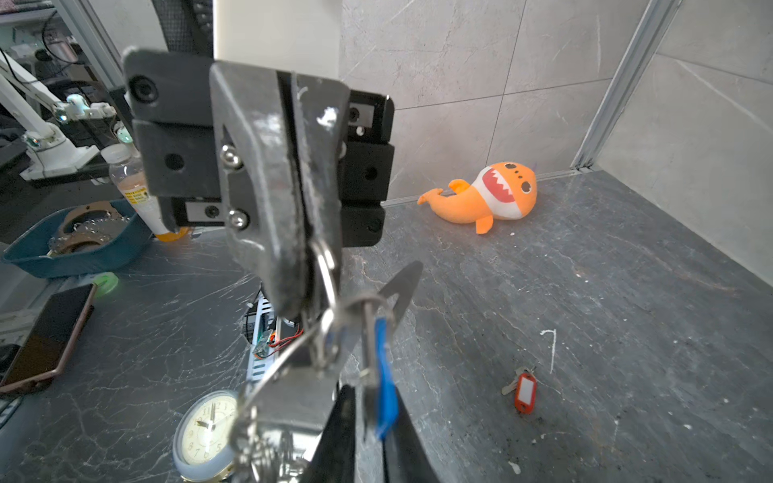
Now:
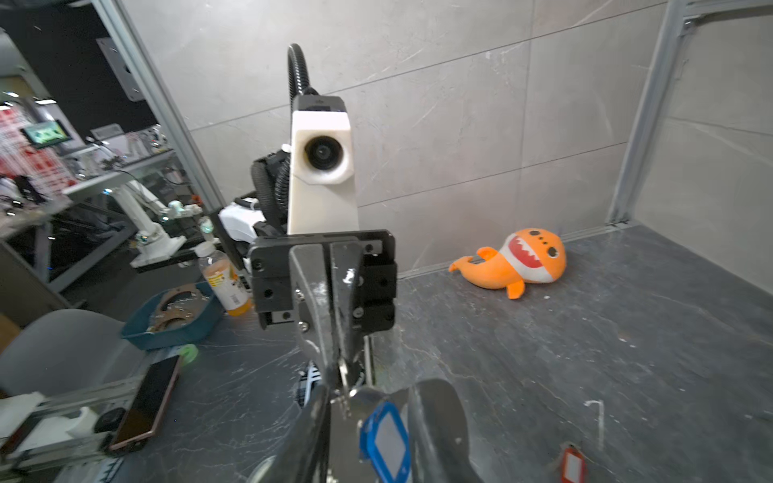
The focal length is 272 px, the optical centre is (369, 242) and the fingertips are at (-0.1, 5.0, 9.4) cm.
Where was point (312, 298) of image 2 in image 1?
[252, 134]
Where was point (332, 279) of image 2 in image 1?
[295, 114]
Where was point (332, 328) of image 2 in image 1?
[294, 186]
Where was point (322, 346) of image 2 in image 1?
[270, 216]
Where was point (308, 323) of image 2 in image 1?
[246, 209]
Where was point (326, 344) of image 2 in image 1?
[278, 210]
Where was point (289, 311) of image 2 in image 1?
[217, 203]
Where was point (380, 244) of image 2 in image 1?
[370, 111]
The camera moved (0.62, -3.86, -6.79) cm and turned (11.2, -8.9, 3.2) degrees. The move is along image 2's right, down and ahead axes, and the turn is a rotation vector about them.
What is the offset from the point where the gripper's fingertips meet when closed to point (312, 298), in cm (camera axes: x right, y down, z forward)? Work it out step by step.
Match in image 1: (252, 134)
Lens distortion: small
With the camera's turn undone = (252, 134) rotated by (-11.2, 8.9, -3.2) degrees = (300, 200)
Parallax in y = 200 − 298 = -98 px
Pixels from centre = 200 − 242 = -42 px
Depth = (focal length × move down − pixels from centre × move ahead) ÷ parallax = (272 × (-3.86) − (-42) × (-6.79)) ÷ (-98) = (-1049.92 − 285.18) ÷ (-98) = -1335.1 ÷ (-98) = 13.6 cm
Right of the camera ≈ -2.9 cm
Down from the camera ≈ 2.6 cm
From the fingertips = (right, down, depth) − fingertips = (-2.9, 2.6, 13.6) − (-0.1, 5.0, 9.4) = (-2.8, -2.4, 4.2) cm
Is that point where the fingertips would close? no
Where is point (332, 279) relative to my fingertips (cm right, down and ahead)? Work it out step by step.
Match in image 1: (295, 114)
Lens distortion: small
With the camera's turn undone = (295, 114) rotated by (-11.2, 8.9, -3.2) degrees = (337, 180)
Parallax in y = 180 − 279 = -99 px
Pixels from centre = 180 − 242 = -62 px
Depth = (focal length × move down − pixels from centre × move ahead) ÷ parallax = (272 × (-3.86) − (-62) × (-6.79)) ÷ (-99) = (-1049.92 − 420.98) ÷ (-99) = -1470.9 ÷ (-99) = 14.9 cm
Right of the camera = (x − centre x) × depth ÷ focal length = (332 − 369) × 14.9 ÷ 272 = -2.0 cm
Down from the camera = (y − centre y) × depth ÷ focal length = (279 − 242) × 14.9 ÷ 272 = 2.0 cm
From the fingertips = (right, down, depth) − fingertips = (-2.0, 2.0, 14.9) − (-0.1, 5.0, 9.4) = (-1.9, -3.0, 5.5) cm
Is that point where the fingertips would close? no
